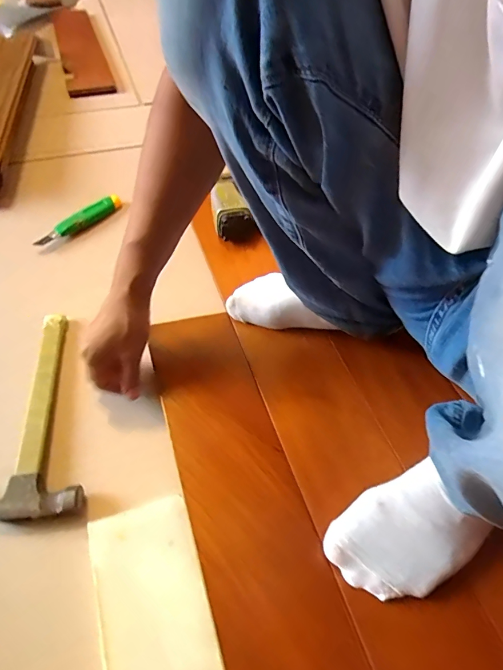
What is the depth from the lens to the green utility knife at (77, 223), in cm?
72.9
